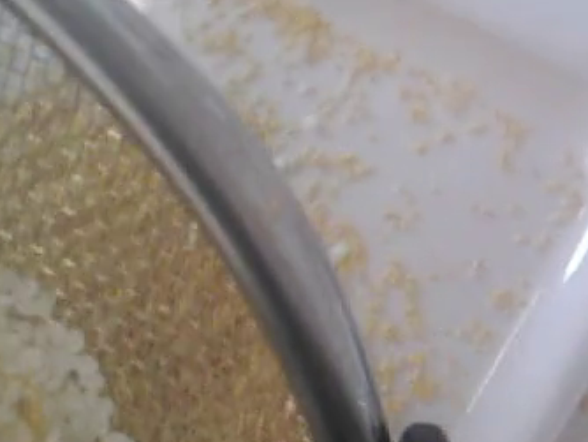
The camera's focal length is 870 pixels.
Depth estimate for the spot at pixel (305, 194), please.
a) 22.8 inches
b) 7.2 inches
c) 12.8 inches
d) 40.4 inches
b
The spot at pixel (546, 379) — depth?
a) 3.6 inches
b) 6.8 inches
b
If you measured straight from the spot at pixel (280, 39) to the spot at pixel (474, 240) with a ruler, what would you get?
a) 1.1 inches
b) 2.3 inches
b
